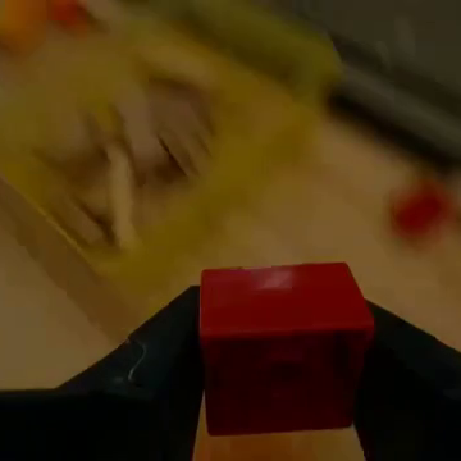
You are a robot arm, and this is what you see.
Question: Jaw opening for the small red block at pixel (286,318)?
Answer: 3.2 centimeters

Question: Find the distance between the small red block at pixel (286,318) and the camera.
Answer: 7.9 centimeters

